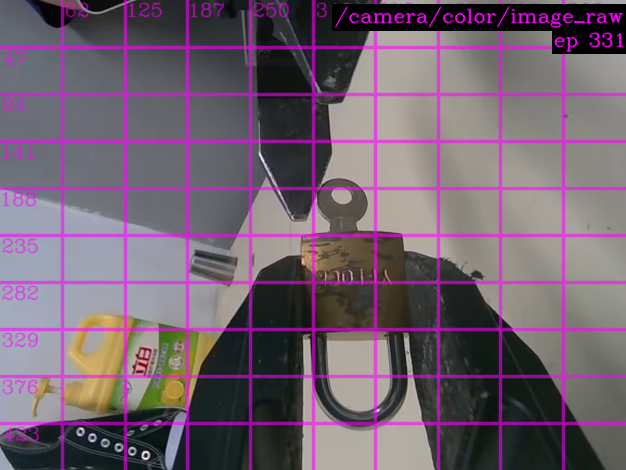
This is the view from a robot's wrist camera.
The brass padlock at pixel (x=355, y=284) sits 8.9cm from the camera.
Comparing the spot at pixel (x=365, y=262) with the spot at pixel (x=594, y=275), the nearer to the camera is the spot at pixel (x=365, y=262).
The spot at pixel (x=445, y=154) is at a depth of 22.9cm.
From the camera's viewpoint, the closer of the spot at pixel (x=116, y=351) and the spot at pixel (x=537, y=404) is the spot at pixel (x=537, y=404).
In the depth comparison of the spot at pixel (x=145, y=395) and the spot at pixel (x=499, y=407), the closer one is the spot at pixel (x=499, y=407).
